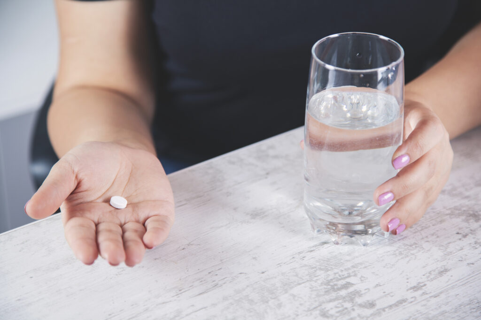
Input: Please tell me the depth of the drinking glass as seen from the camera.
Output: I'd estimate 0.463 m.
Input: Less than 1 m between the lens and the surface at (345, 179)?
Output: yes
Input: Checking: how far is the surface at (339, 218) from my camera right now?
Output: About 0.499 m from the camera.
